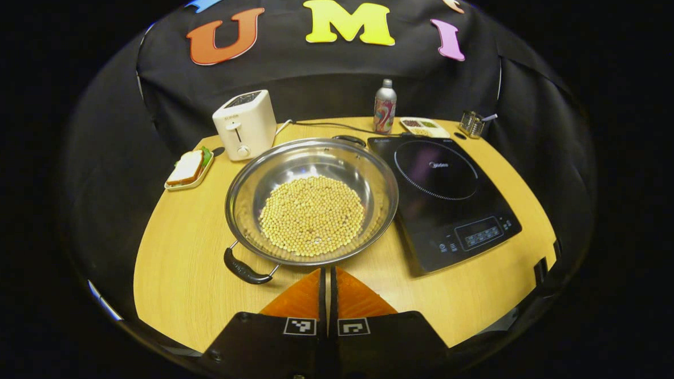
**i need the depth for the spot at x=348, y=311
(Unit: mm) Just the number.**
81

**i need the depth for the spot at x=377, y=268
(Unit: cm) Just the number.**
21.9

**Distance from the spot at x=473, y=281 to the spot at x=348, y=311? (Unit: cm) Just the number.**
23.5

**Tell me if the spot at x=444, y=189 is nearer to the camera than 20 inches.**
yes

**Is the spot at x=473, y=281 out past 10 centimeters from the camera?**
yes

